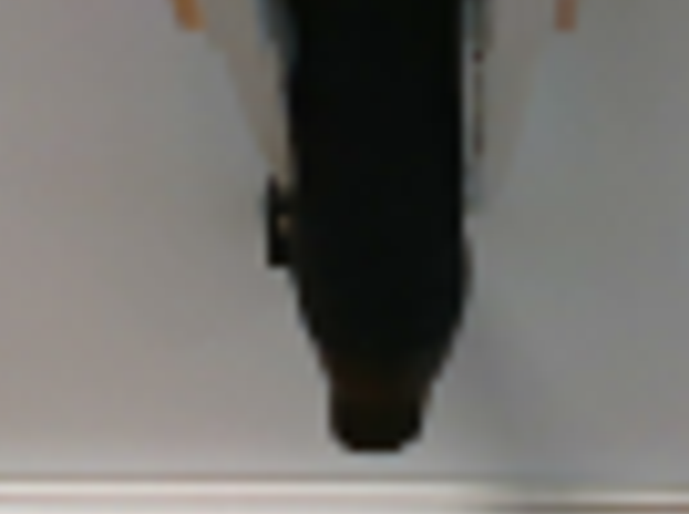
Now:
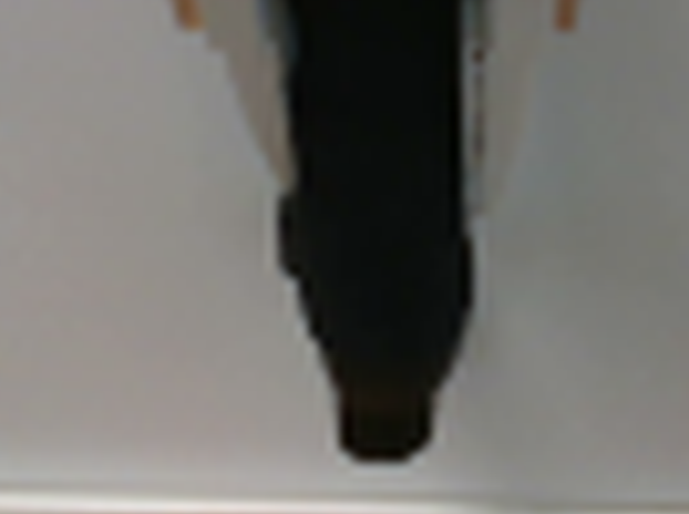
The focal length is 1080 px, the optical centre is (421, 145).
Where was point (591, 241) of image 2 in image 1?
[74, 204]
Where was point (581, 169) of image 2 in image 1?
[44, 131]
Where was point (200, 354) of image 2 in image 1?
out of view
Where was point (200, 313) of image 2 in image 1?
out of view
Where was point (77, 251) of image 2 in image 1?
out of view
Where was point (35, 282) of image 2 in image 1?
out of view
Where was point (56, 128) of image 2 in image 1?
out of view
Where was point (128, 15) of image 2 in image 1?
out of view
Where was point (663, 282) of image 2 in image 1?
[156, 244]
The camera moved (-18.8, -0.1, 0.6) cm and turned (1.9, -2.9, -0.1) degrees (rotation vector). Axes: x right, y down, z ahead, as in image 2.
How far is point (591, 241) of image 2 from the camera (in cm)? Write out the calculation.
Match in image 1: (74, 204)
Lens distortion: small
Without the rotation = (74, 204) rotated by (-1.9, 2.9, 0.1) degrees = (133, 238)
Shift in x = 133 - 591 = -458 px
Pixels from centre = 133 - 421 = -288 px
Depth = (focal length * move right - pixels from centre * move ahead) / shift = (1080 * (-18.8) - (-288) * 0.6) / (-458) = (-20304 - (-172.8)) / (-458) = -20131.2 / (-458) = 44.0 cm
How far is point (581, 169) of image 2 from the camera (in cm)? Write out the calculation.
Match in image 1: (44, 131)
Lens distortion: small
Without the rotation = (44, 131) rotated by (-1.9, 2.9, 0.1) degrees = (104, 166)
Shift in x = 104 - 581 = -477 px
Pixels from centre = 104 - 421 = -317 px
Depth = (focal length * move right - pixels from centre * move ahead) / shift = (1080 * (-18.8) - (-317) * 0.6) / (-477) = (-20304 - (-190.2)) / (-477) = -20113.8 / (-477) = 42.2 cm
